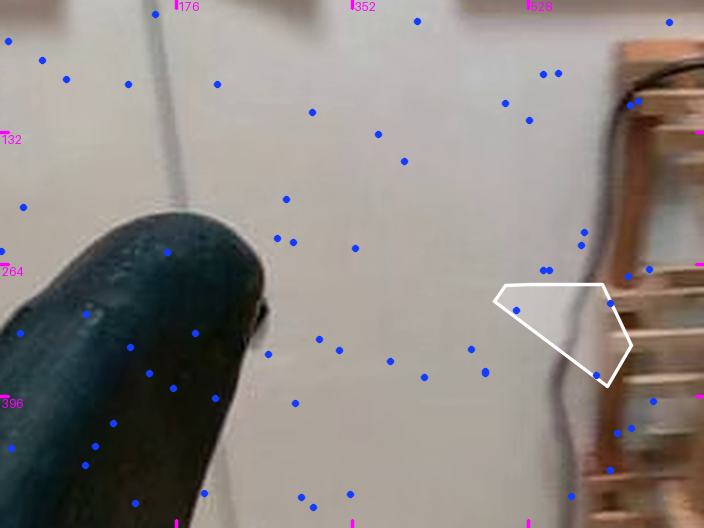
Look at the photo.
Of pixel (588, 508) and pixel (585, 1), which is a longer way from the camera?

pixel (588, 508)

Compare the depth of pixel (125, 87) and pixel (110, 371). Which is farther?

pixel (125, 87)

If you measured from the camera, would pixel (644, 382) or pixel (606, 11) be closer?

pixel (606, 11)

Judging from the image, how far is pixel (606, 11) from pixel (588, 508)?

roughly 15.9in

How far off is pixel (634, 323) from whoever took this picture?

roughly 29.4in

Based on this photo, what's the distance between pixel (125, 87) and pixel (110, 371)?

roughly 25.2in

